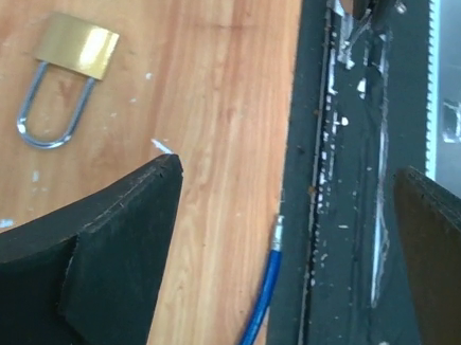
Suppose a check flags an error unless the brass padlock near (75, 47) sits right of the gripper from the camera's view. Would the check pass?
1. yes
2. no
2
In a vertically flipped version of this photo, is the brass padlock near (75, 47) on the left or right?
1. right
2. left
2
